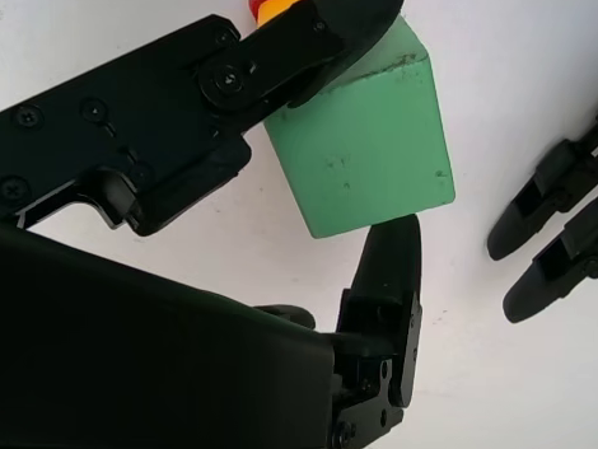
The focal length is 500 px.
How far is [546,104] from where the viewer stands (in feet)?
0.965

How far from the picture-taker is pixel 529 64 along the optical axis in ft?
0.912

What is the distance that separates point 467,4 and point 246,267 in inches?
8.71

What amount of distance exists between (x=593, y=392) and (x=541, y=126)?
0.317 metres

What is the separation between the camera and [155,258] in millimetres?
356

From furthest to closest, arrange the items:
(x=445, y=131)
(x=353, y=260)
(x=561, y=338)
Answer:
(x=561, y=338)
(x=353, y=260)
(x=445, y=131)

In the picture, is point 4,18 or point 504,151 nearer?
point 4,18

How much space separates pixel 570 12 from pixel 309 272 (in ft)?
0.751

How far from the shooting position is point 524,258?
1.216 feet

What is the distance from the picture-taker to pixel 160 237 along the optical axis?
0.344 metres

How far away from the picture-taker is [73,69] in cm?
27.1

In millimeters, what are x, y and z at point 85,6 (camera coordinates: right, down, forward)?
(-110, -112, 251)

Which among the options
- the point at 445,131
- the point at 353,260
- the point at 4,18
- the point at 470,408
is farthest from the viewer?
the point at 470,408

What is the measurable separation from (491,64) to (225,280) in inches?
9.02

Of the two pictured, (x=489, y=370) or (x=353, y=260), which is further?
(x=489, y=370)

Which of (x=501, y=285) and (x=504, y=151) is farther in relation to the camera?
(x=501, y=285)

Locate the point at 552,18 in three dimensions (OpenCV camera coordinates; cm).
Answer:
(13.4, -10.9, 26.3)

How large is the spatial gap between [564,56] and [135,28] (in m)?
0.234

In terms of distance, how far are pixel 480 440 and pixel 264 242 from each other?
1.160 feet

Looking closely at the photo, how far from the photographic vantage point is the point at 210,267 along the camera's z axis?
1.194 ft

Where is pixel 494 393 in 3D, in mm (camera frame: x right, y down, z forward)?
(186, 161, 480)

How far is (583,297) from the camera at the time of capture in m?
0.401

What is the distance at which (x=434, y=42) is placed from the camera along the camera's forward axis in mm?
269
